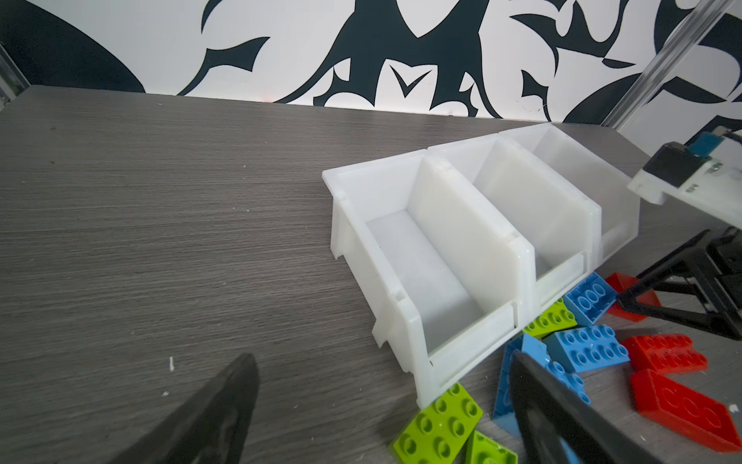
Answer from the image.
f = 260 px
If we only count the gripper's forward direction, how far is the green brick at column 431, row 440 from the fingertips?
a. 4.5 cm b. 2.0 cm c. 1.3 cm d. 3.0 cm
d

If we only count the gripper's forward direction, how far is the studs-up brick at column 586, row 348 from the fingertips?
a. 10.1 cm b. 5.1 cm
a

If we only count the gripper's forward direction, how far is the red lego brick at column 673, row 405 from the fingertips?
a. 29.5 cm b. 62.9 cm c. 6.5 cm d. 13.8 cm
c

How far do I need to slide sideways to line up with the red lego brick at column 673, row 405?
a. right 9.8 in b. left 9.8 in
a

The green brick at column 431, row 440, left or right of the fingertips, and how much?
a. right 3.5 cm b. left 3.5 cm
a

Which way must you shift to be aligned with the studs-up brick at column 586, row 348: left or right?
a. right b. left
a

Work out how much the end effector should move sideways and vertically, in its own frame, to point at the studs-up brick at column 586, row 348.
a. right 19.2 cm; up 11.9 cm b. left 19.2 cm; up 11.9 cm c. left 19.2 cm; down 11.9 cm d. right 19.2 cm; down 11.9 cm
d

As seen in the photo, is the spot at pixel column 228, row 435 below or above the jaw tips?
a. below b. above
a

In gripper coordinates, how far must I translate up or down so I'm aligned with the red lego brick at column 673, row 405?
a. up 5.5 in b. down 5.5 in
b

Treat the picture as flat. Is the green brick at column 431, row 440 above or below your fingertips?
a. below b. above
a

